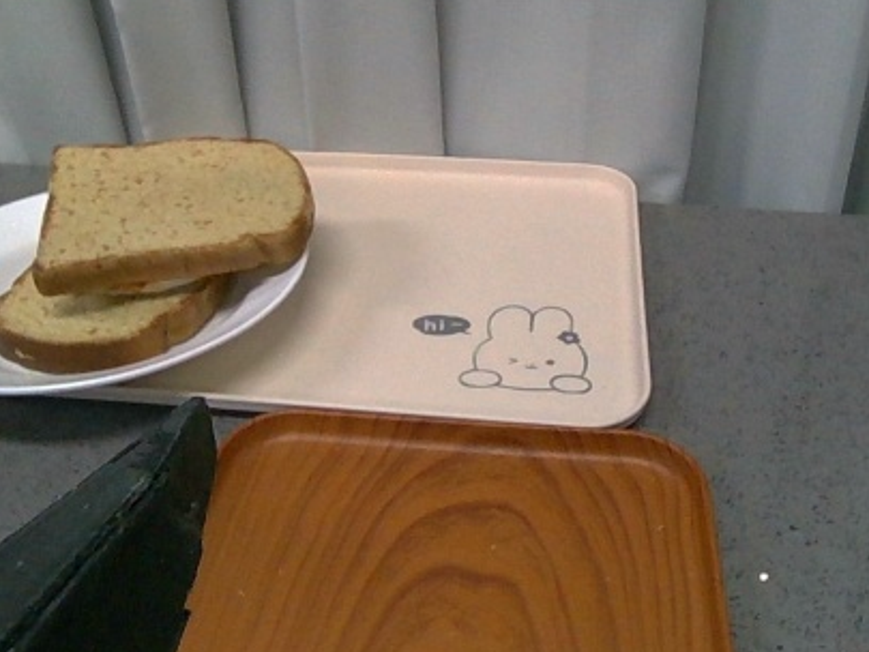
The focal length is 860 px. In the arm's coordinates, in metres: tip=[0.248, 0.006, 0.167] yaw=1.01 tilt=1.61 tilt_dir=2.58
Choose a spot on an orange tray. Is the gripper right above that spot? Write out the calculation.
Orange tray: pixel (404, 571)
Spot straight below the gripper: below the picture
Gap right in the picture ≈ -0.047 m
Gap up in the picture ≈ 0.167 m
Picture right, in the arm's axes = (cos(yaw), sin(yaw)) = (cos(1.01), sin(1.01)) = (0.532, 0.847)
Picture up, in the arm's axes = (-sin(yaw), cos(yaw)) = (-0.847, 0.532)
Move = gap right × picture right + gap up × picture up = -0.047 × (0.532, 0.847) + 0.167 × (-0.847, 0.532) = (-0.166, 0.049) m
Target = tip + move = (0.248, 0.006) + (-0.166, 0.049) = (0.082, 0.055) m
Distance to move = √((-0.166)² + 0.049²) = 0.173 m
Lined up (within 0.02 m)? 0.173 ≥ 0.02, so no
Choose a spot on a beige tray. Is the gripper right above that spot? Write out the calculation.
Beige tray: pixel (470, 286)
Spot straight below the gripper: below the picture
Gap right in the picture ≈ -0.022 m
Gap up in the picture ≈ 0.370 m
Picture right, in the arm's axes = (cos(yaw), sin(yaw)) = (cos(1.01), sin(1.01)) = (0.532, 0.847)
Picture up, in the arm's axes = (-sin(yaw), cos(yaw)) = (-0.847, 0.532)
Move = gap right × picture right + gap up × picture up = -0.022 × (0.532, 0.847) + 0.370 × (-0.847, 0.532) = (-0.325, 0.178) m
Target = tip + move = (0.248, 0.006) + (-0.325, 0.178) = (-0.077, 0.184) m
Distance to move = √((-0.325)² + 0.178²) = 0.371 m
Lined up (within 0.02 m)? 0.371 ≥ 0.02, so no
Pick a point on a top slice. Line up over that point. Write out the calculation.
Top slice: pixel (185, 206)
Spot straight below the gripper: below the picture
Gap right in the picture ≈ -0.172 m
Gap up in the picture ≈ 0.332 m
Picture right, in the arm's axes = (cos(yaw), sin(yaw)) = (cos(1.01), sin(1.01)) = (0.532, 0.847)
Picture up, in the arm's axes = (-sin(yaw), cos(yaw)) = (-0.847, 0.532)
Move = gap right × picture right + gap up × picture up = -0.172 × (0.532, 0.847) + 0.332 × (-0.847, 0.532) = (-0.373, 0.031) m
Target = tip + move = (0.248, 0.006) + (-0.373, 0.031) = (-0.125, 0.037) m
Distance to move = √((-0.373)² + 0.031²) = 0.374 m
Lined up before moving (within 0.02 m)? 0.374 ≥ 0.02, so no
